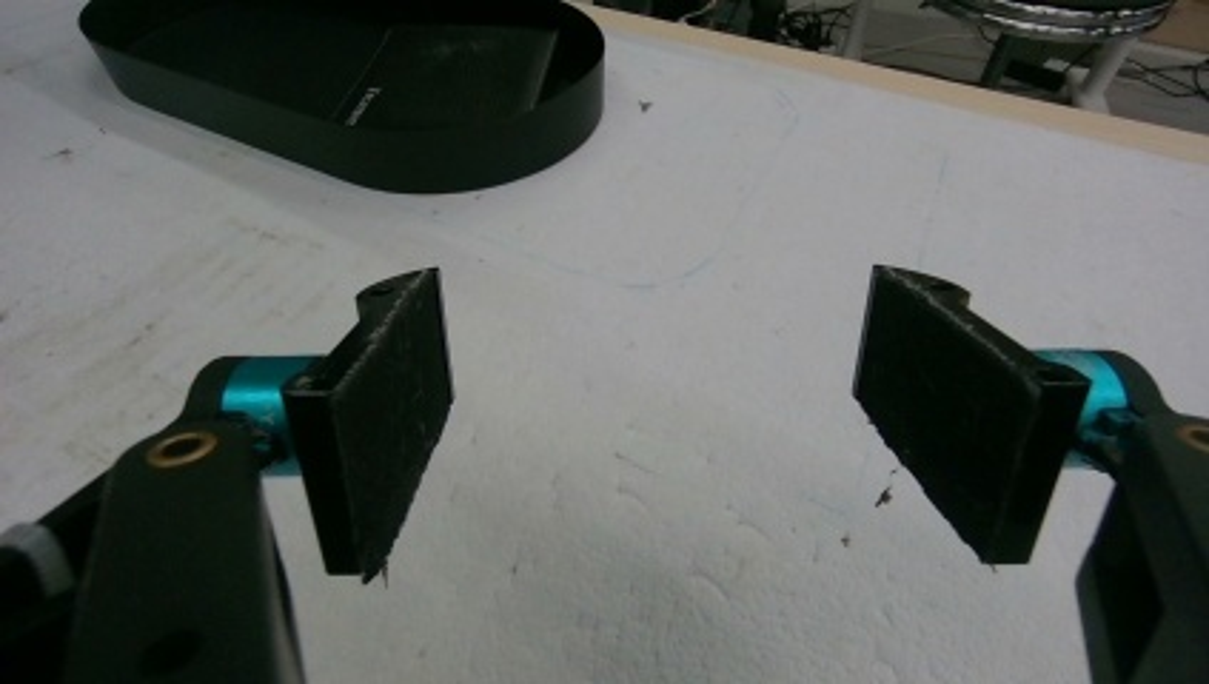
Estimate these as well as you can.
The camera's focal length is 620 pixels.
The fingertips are 6.7 cm off the table.
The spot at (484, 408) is 0.0 cm above the table.
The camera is 15.5 cm above the table.
